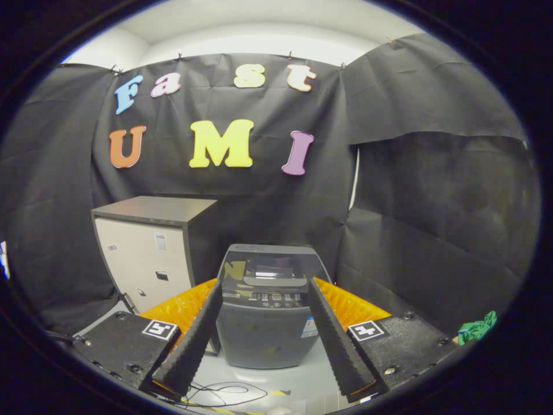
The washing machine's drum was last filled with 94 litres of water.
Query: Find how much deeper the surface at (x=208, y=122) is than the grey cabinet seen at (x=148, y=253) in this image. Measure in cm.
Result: 39.4
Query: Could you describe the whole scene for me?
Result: A fisheye view shows a corner draped in black cloth, with colourful letters spelling "Fast UMI" on the back. In front of it stand a pale cabinet and a dark top-loading washing machine, with some loose cables on the floor. Two black gripper fingers with orange parts reach in from the bottom.
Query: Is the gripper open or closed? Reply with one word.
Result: Open
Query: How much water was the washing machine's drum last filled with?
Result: It was last filled with 94 litres of water.
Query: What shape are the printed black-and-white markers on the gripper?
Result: Roughly square
